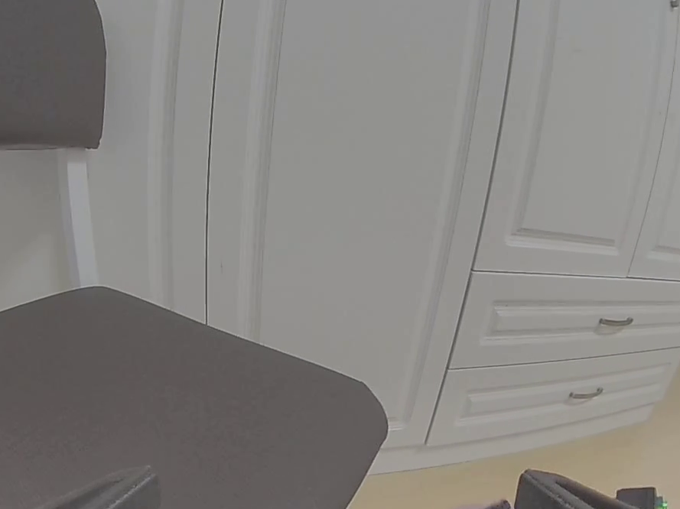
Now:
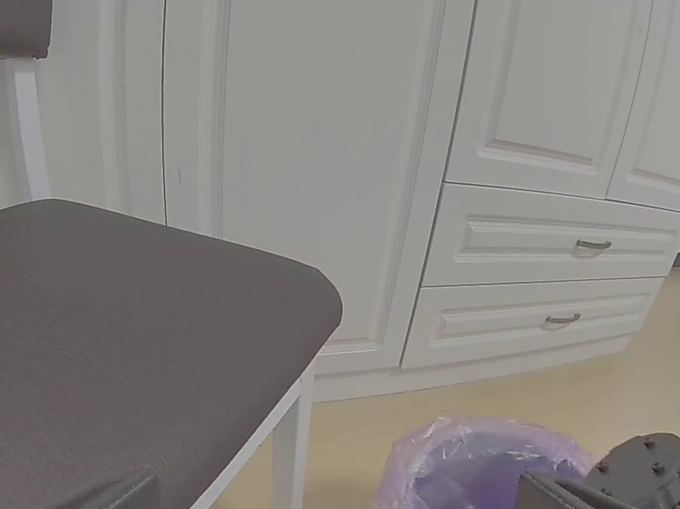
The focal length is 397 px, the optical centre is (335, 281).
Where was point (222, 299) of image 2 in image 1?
[281, 422]
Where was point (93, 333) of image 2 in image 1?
[167, 458]
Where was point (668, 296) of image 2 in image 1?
out of view
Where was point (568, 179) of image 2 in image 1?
[591, 261]
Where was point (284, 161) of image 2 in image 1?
[321, 254]
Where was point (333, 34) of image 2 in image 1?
[370, 134]
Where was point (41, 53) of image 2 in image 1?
[93, 145]
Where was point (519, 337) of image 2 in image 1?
[543, 413]
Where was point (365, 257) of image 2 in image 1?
[395, 343]
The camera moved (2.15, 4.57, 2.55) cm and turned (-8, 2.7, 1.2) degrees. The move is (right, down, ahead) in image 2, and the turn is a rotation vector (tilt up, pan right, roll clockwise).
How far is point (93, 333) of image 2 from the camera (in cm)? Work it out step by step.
Match in image 1: (167, 458)
Lens distortion: too large to triangulate
Depth ≈ 18.2 cm
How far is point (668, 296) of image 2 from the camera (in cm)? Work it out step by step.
Match in image 1: out of view, so can't triangulate
Depth ≈ 148.3 cm
